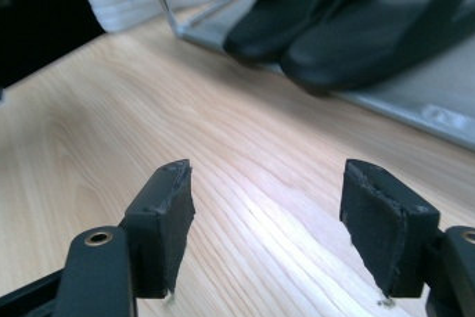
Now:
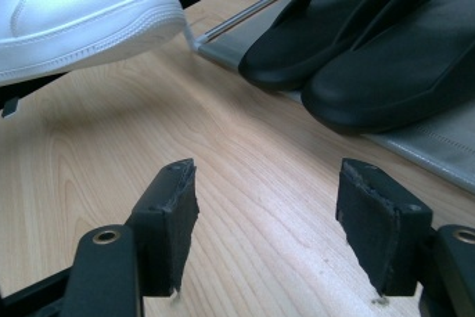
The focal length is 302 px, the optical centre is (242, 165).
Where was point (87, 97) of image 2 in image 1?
[76, 83]
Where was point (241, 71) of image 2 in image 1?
[224, 47]
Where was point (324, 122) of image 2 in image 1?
[301, 83]
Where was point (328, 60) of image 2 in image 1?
[302, 32]
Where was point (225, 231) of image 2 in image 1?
[219, 183]
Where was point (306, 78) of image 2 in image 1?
[283, 49]
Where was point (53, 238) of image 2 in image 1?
[57, 206]
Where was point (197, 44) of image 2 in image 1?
[180, 29]
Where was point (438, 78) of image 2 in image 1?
[395, 39]
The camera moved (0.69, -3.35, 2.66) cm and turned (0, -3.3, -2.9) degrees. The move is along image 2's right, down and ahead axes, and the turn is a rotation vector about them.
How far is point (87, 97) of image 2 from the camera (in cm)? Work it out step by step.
Same point in image 1: (76, 83)
Lens distortion: small
Without the rotation = (76, 83) rotated by (0, 3.3, 2.9) degrees = (102, 78)
Shift in y = 78 − 97 = -19 px
Pixels from centre = 78 − 165 = -87 px
Depth = (focal length × move down − pixels from centre × move ahead) / shift = (302 × (-3.35) − (-87) × 2.66) / (-19) = (-1011.7 − (-231.42)) / (-19) = -780.28 / (-19) = 41.1 cm
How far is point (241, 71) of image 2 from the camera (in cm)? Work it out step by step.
Same point in image 1: (224, 47)
Lens distortion: small
Without the rotation = (224, 47) rotated by (0, 3.3, 2.9) degrees = (247, 47)
Shift in y = 47 − 71 = -24 px
Pixels from centre = 47 − 165 = -118 px
Depth = (focal length × move down − pixels from centre × move ahead) / shift = (302 × (-3.35) − (-118) × 2.66) / (-24) = (-1011.7 − (-313.88)) / (-24) = -697.82 / (-24) = 29.1 cm
